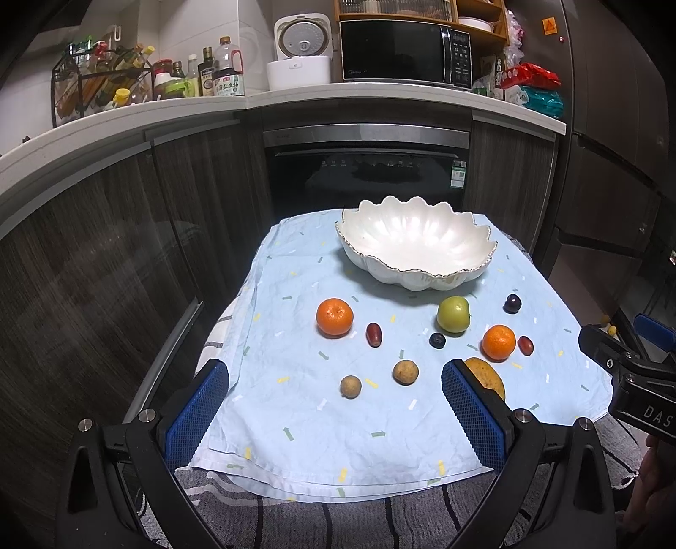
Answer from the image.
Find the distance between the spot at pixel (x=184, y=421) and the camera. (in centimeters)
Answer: 6.4 cm
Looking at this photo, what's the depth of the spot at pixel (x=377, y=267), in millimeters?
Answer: 349 mm
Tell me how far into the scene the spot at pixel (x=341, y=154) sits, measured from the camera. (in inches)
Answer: 25.5 in
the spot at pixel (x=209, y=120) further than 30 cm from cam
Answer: yes
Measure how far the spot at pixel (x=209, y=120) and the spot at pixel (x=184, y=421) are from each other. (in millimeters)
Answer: 594 mm
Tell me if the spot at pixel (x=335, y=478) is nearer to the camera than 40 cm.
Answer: yes
